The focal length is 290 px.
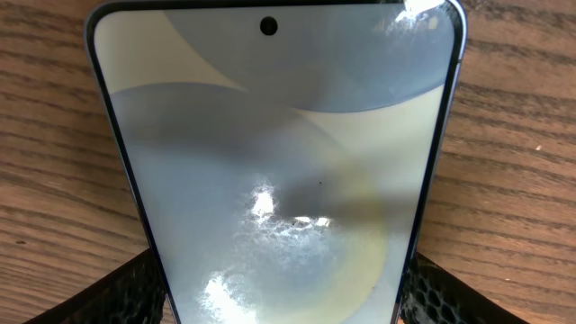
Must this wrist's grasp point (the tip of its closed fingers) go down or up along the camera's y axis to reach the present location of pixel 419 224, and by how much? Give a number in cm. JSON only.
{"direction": "up", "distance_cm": 1.7}

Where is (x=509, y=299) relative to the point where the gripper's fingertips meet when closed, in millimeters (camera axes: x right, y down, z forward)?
(80, 15, 9)

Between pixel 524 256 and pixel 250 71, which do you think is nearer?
pixel 250 71

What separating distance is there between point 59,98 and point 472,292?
4.30 inches

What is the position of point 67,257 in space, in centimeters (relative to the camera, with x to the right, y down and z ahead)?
(-7.4, 3.2, 9.7)

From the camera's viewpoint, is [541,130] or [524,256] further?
[524,256]

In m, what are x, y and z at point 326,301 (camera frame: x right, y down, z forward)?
(0.012, 0.044, 0.092)

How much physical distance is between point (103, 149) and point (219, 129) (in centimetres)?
3.5

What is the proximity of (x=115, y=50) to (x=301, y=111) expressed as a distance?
0.041 metres

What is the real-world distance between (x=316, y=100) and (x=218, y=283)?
6.3 centimetres

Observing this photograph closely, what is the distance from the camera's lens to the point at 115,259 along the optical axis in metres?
0.097

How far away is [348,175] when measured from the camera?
0.236 ft

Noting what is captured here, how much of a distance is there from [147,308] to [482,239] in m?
0.102

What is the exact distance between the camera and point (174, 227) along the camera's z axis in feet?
0.263

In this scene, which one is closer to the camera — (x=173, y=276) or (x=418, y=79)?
(x=418, y=79)

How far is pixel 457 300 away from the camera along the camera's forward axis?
6.4cm

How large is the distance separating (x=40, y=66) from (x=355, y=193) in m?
0.081

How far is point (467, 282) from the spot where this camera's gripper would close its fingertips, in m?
0.063

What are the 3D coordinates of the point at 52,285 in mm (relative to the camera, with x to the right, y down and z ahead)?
(-85, 44, 104)

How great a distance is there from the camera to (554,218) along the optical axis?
87 millimetres

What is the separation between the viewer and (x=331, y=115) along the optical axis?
65 millimetres

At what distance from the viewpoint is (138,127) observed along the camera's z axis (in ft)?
0.222

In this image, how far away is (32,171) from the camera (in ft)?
0.267

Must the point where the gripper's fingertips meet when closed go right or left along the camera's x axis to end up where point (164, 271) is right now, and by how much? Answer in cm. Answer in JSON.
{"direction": "left", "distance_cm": 3.7}

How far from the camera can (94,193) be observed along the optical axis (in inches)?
3.33
